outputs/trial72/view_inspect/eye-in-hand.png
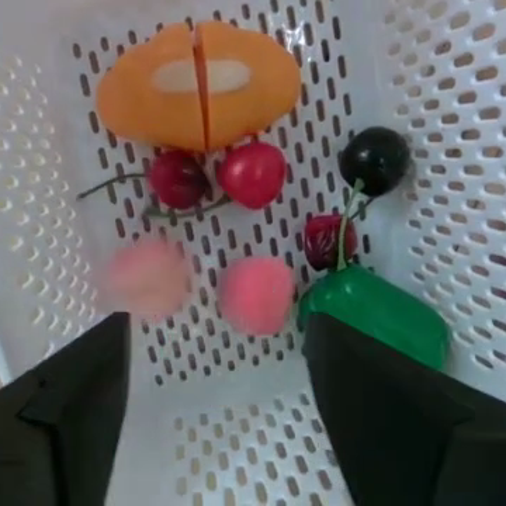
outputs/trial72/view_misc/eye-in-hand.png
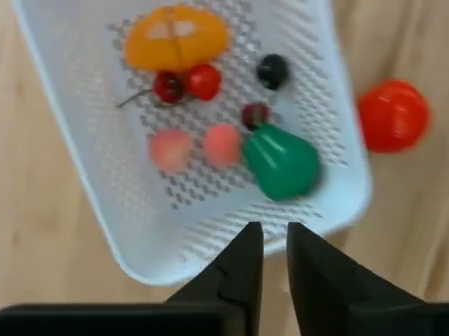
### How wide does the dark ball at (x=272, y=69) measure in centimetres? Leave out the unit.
2.4

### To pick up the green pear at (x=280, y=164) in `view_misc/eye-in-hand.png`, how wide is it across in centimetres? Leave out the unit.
6.0

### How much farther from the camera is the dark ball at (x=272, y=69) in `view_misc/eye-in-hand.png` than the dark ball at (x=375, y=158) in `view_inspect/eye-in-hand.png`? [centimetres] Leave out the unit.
6.6

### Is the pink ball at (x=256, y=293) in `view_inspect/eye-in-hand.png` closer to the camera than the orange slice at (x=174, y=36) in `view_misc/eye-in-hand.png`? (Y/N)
Y

